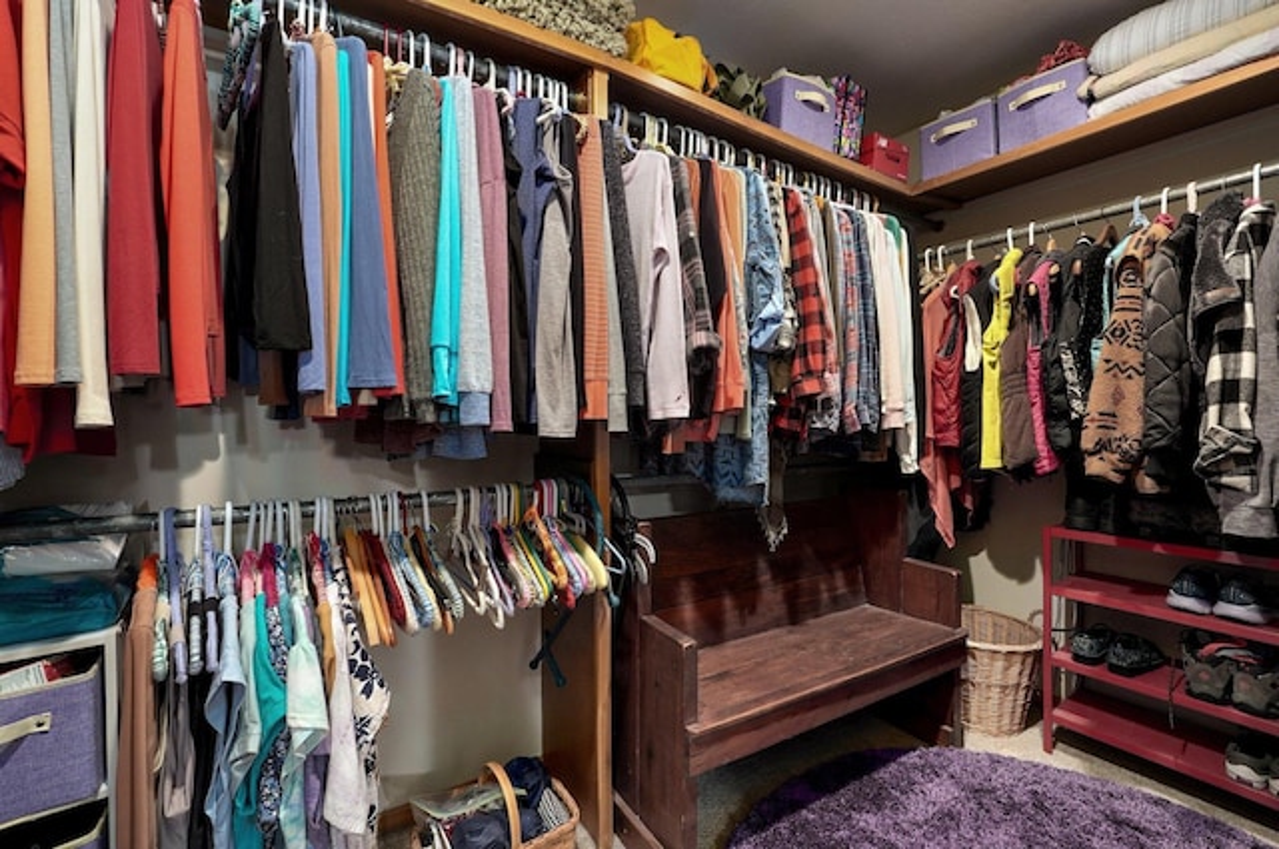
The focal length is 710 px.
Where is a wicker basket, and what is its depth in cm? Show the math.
Location: (998, 670)
Edges: (998, 736), (1000, 614)
Size in pixels = √((1000 − 998)² + (736 − 614)²) = 122 px
Physical size ≈ 39.7 cm
Distance from the camera = focal length × physical size / size in pixels = 710 × 39.7 / 122 = 231.0 cm
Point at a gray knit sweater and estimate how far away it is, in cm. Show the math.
Location: (416, 228)
Edges: (412, 72), (420, 420)
Size in pixels = √((420 − 412)² + (420 − 72)²) = 348 px
Physical size ≈ 66.9 cm
Distance from the camera = focal length × physical size / size in pixels = 710 × 66.9 / 348 = 136.5 cm
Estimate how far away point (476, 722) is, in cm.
195.9
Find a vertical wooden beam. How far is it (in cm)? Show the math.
Location: (582, 658)
Edges: (582, 422), (598, 846)
Size in pixels = √((598 − 582)² + (846 − 422)²) = 424 px
Physical size ≈ 109.1 cm
Distance from the camera = focal length × physical size / size in pixels = 710 × 109.1 / 424 = 182.7 cm
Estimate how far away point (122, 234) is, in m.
1.144
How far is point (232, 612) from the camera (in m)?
1.299
